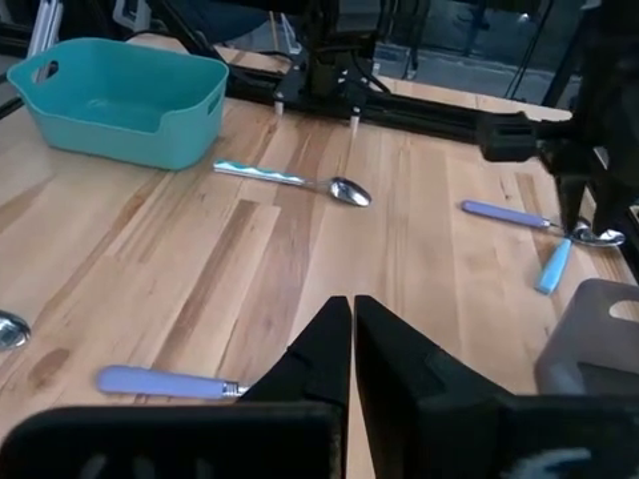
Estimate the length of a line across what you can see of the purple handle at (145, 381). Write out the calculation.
Actual span: about 8.5 cm
Edges: (97, 378), (223, 386)
Span in the image = sqrt((223 - 97)^2 + (386 - 378)^2) = 126 px
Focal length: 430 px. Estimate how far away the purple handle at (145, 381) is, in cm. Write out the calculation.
Depth = focal length * actual span / span in the image = 430 * 8.5 / 126 = 29.0 cm
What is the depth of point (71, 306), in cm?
33.3
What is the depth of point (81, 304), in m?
0.34
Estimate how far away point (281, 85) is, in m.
0.62
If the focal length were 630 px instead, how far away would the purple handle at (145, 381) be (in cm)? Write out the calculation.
Depth = focal length * actual span / span in the image = 630 * 8.5 / 126 = 42.5 cm
